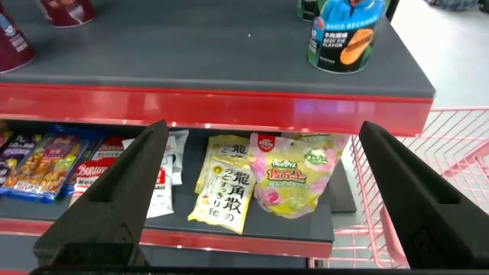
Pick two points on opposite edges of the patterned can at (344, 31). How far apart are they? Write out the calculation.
Real span ≈ 5.6 cm
Opposite edges: (315, 21), (371, 41)
Span in the image = √((371 - 315)² + (41 - 21)²) = 59 px
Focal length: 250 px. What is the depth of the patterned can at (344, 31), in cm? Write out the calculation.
Depth = focal length · real span / span in the image = 250 · 5.6 / 59 = 23.7 cm
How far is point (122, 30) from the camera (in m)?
0.348
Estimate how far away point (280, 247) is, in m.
0.578
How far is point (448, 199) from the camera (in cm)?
8.1
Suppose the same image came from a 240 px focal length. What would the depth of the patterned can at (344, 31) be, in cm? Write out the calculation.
Depth = focal length · real span / span in the image = 240 · 5.6 / 59 = 22.8 cm
